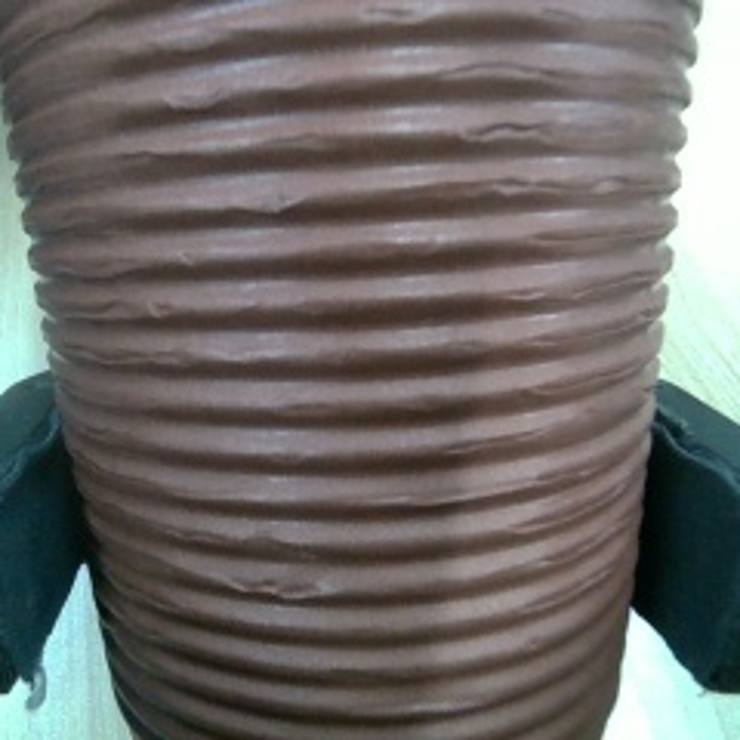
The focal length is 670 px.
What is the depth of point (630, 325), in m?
0.060
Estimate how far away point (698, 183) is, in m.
0.225
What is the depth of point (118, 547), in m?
0.068
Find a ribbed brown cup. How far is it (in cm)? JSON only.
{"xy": [346, 186], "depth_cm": 4.9}
